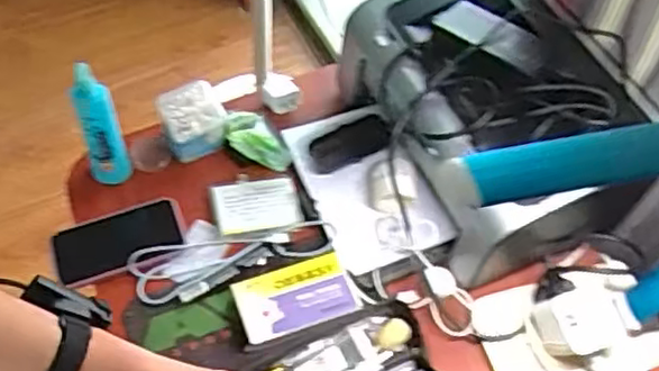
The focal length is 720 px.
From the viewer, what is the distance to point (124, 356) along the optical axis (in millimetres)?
546

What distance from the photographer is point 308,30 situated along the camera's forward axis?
1.897 m

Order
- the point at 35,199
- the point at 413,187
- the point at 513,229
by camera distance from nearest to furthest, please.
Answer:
the point at 513,229
the point at 413,187
the point at 35,199

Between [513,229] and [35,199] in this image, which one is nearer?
[513,229]

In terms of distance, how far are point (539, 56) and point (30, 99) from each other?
4.737 feet

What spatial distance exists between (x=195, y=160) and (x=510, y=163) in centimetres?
53.3

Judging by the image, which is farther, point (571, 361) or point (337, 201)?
point (337, 201)

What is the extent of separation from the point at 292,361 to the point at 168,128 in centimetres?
32.8

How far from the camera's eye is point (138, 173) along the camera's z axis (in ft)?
3.025

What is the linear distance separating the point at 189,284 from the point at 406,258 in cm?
25.8

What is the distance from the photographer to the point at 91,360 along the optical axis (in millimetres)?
532

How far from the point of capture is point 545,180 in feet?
1.523

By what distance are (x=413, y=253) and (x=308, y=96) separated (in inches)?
10.23

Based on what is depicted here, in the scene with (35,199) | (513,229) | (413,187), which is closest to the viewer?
(513,229)

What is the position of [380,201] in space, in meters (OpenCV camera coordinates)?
(0.059, 0.019, 0.876)

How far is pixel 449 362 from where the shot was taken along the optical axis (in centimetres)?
82.1

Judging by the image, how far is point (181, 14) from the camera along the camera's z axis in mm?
1989

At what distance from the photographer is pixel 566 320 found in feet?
2.543

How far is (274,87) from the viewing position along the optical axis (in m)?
0.979

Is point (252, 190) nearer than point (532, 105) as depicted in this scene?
No

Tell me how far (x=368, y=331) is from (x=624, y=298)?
0.283 meters

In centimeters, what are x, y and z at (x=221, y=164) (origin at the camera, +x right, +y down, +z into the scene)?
(-14.2, -2.7, 93.0)

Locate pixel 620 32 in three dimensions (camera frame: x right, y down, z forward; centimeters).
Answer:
(31.4, -16.8, 80.7)
